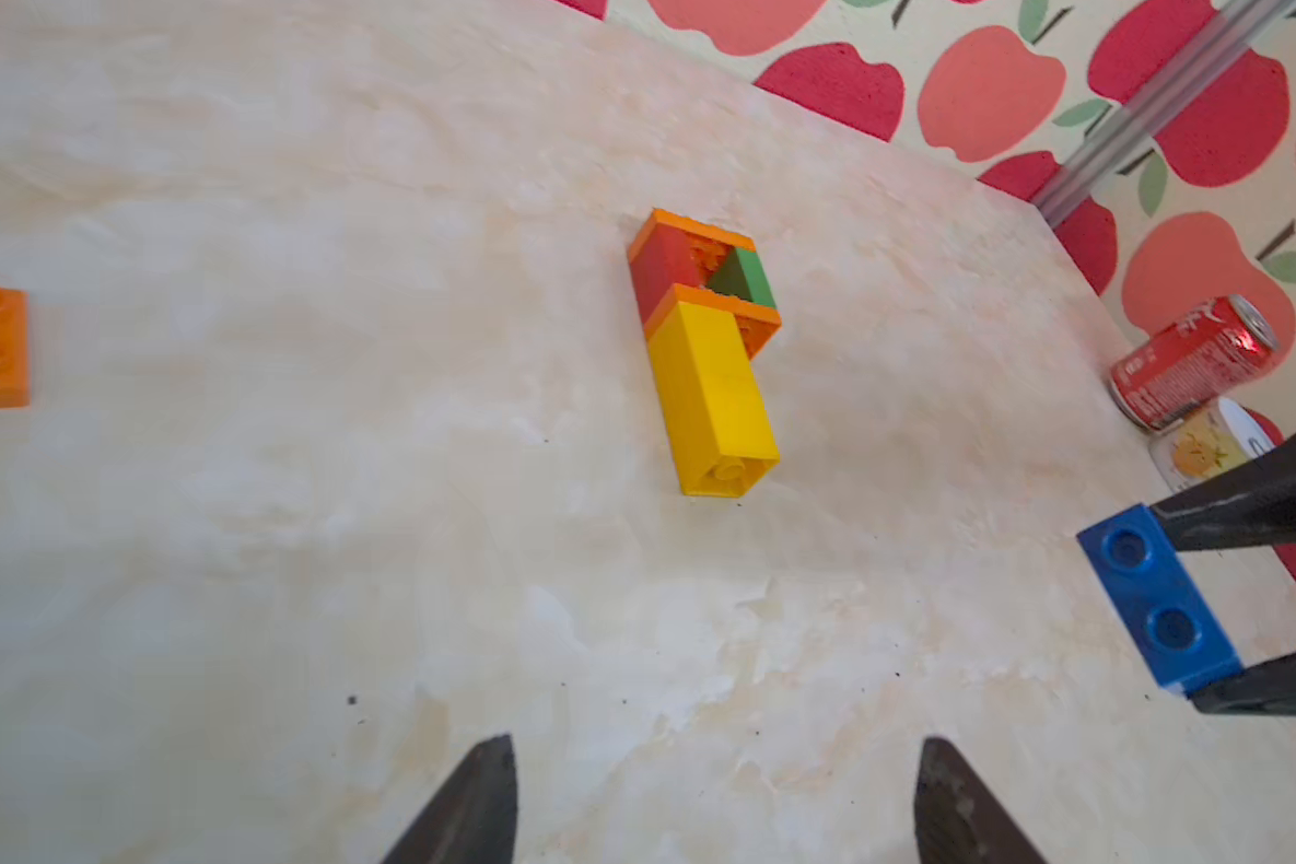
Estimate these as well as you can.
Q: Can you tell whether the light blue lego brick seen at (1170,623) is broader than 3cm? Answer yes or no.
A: No
